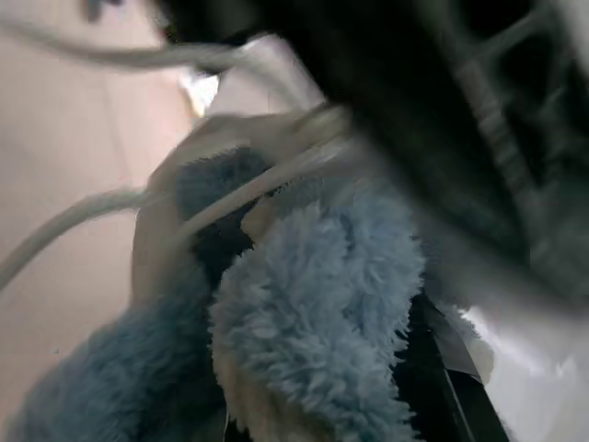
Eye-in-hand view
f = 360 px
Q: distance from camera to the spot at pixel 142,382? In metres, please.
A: Roughly 0.07 m
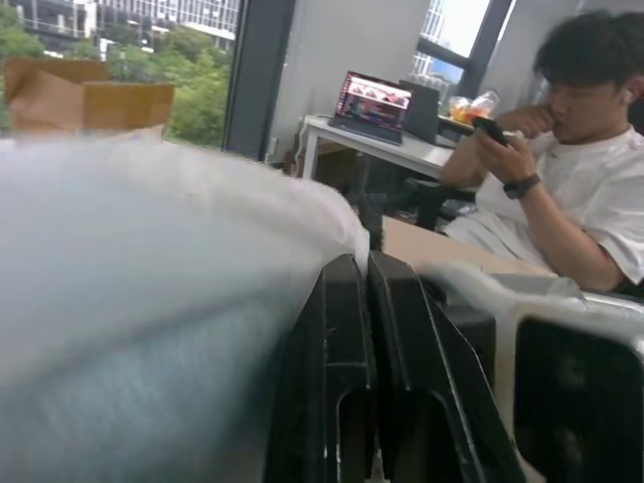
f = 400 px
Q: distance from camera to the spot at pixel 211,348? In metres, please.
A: Roughly 0.07 m
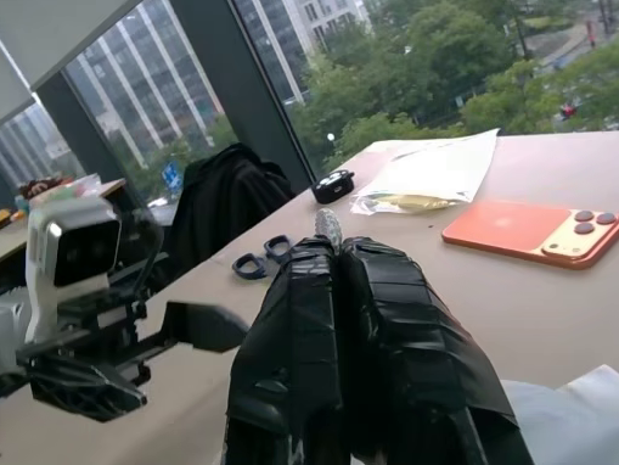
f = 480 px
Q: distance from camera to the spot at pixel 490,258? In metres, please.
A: Roughly 0.49 m
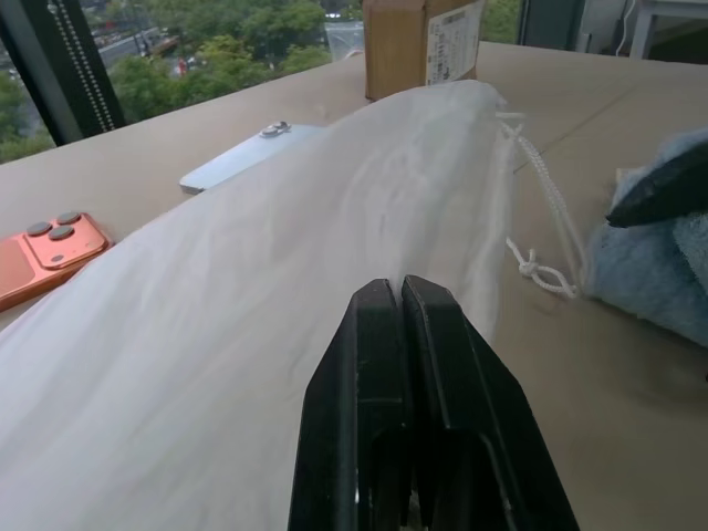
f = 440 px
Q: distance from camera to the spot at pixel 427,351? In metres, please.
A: Roughly 0.07 m
